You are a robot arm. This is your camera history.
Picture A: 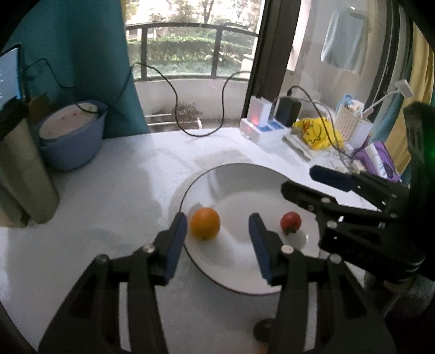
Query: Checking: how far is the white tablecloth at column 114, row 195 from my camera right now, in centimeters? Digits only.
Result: 19.6
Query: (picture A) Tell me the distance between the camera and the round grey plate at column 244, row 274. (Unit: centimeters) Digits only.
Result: 15.2
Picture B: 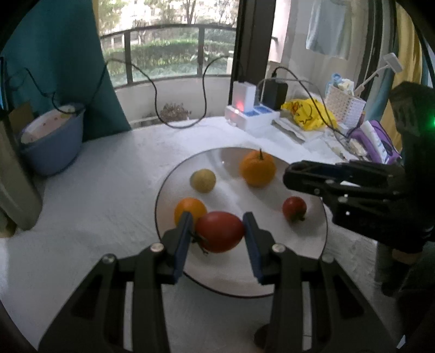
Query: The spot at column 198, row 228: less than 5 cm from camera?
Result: No.
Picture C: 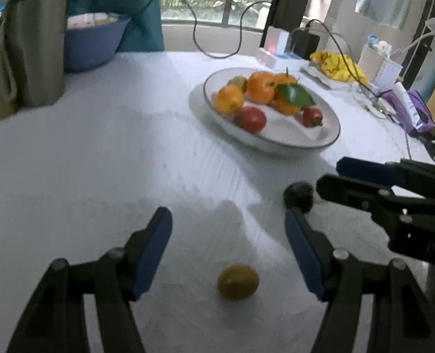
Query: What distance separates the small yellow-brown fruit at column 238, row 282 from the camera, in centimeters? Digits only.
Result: 11.1
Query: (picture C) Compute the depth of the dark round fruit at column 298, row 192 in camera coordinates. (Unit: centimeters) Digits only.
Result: 15.9
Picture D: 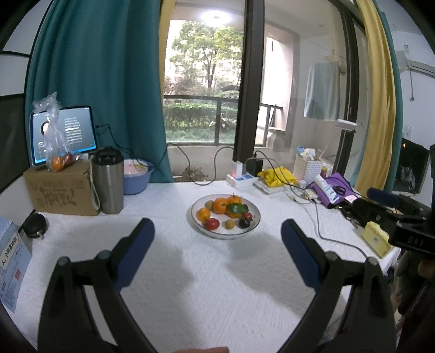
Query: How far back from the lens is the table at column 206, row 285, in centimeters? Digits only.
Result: 24.1
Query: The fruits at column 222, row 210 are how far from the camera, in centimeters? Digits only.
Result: 41.8
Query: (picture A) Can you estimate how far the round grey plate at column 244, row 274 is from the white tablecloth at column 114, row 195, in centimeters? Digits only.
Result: 19.0
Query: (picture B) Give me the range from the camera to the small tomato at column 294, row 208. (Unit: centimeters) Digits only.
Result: 15.2
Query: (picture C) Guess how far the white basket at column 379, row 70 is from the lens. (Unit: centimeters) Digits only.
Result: 36.1
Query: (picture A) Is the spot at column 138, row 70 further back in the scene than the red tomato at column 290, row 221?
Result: Yes.
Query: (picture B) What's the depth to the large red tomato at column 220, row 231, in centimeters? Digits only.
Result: 10.3
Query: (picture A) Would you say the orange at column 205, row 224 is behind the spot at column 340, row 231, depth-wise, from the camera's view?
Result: Yes.
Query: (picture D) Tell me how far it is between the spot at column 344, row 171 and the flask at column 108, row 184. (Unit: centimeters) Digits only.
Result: 132.3
